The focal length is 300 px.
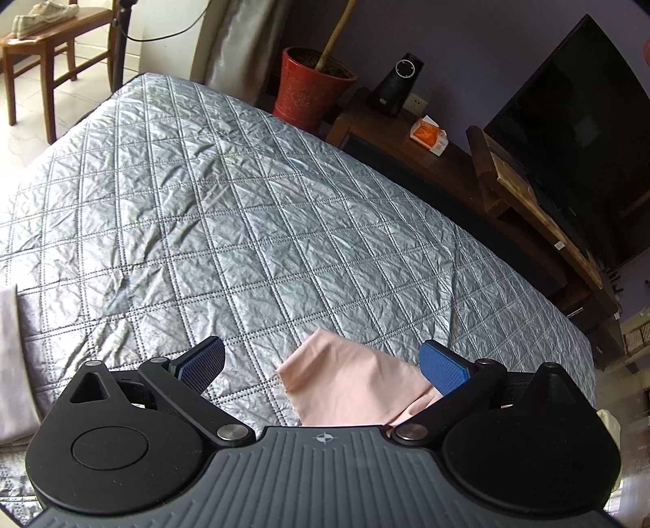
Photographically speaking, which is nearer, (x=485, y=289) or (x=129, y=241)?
(x=129, y=241)

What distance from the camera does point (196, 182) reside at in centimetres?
35.4

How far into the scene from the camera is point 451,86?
3.403 feet

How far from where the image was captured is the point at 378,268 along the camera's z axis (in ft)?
1.336

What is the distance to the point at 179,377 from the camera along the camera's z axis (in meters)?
0.095

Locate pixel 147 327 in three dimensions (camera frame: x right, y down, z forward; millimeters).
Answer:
(-168, 53, 250)

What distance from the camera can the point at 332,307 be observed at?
348 millimetres

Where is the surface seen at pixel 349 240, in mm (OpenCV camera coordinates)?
(34, -43, 412)

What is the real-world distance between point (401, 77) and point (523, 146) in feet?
1.659

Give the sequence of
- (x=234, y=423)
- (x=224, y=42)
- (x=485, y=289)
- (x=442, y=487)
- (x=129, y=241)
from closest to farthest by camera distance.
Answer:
1. (x=442, y=487)
2. (x=234, y=423)
3. (x=129, y=241)
4. (x=485, y=289)
5. (x=224, y=42)

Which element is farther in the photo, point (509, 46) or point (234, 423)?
point (509, 46)

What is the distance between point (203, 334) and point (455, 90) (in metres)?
1.334

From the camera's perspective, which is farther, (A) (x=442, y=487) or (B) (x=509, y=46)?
(B) (x=509, y=46)

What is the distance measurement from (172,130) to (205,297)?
0.280 m

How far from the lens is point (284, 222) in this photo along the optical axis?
38.2 centimetres

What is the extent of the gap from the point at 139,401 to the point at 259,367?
20.4cm

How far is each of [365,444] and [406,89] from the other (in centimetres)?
114.2

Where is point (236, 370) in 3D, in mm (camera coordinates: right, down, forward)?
(-83, 93, 268)

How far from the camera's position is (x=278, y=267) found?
34.5cm

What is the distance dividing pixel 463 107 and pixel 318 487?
1.438 m

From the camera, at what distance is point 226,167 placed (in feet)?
1.276

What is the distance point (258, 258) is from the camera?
341 millimetres

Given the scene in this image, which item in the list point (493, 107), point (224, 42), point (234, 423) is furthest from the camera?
point (493, 107)
